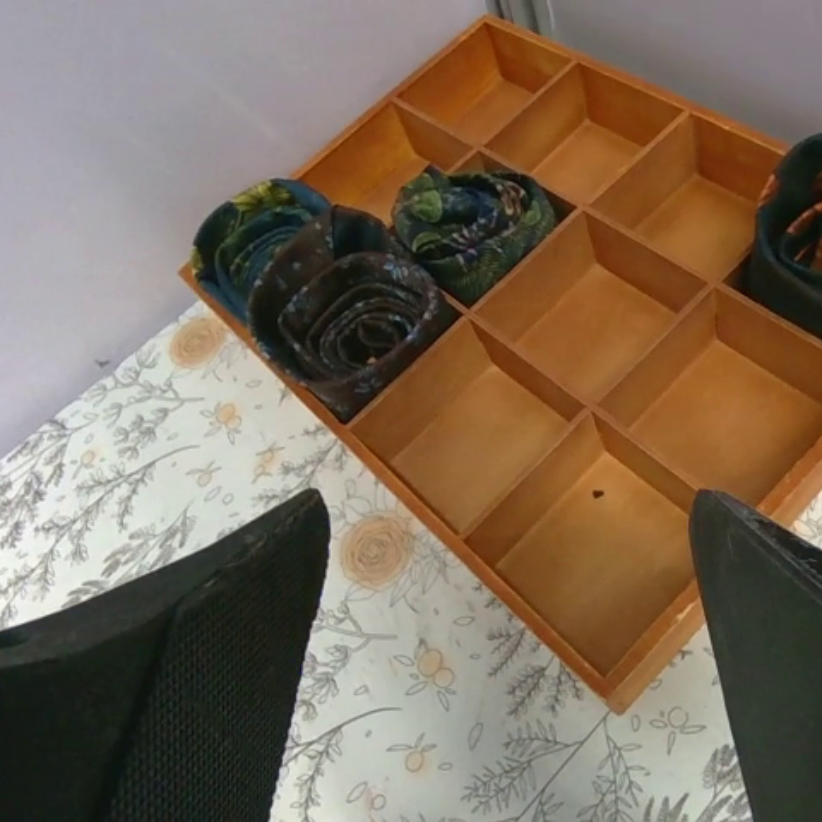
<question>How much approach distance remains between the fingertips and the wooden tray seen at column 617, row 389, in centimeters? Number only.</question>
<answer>14.6</answer>
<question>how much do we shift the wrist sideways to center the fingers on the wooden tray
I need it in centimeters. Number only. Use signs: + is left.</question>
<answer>-4.7</answer>
